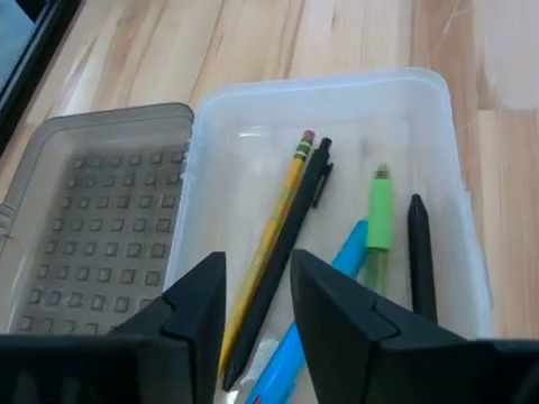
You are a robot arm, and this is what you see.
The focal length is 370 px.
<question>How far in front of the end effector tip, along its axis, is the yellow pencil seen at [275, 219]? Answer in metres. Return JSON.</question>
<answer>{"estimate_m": 0.088}</answer>
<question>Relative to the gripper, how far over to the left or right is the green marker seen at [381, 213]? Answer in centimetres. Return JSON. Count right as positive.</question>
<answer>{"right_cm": 6.6}</answer>
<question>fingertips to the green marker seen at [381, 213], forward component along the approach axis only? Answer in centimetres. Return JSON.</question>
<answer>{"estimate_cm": 7.3}</answer>
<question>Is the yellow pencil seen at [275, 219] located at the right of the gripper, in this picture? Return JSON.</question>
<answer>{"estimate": true}</answer>
